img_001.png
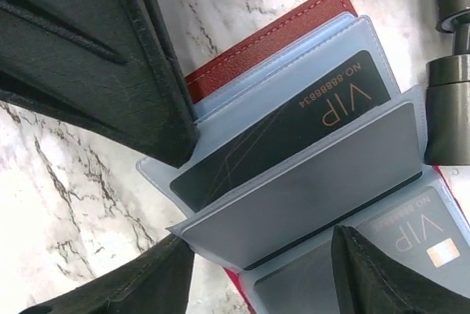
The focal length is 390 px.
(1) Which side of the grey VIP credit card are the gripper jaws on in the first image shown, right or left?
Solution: left
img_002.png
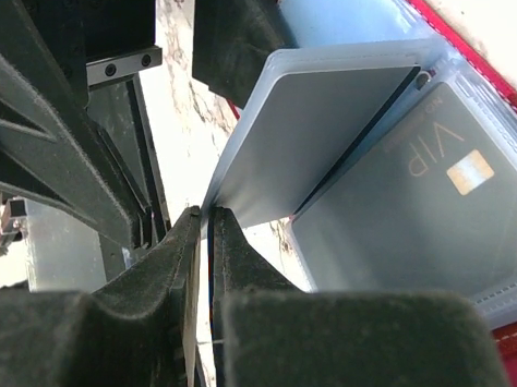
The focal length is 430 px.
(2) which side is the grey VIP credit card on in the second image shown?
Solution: right
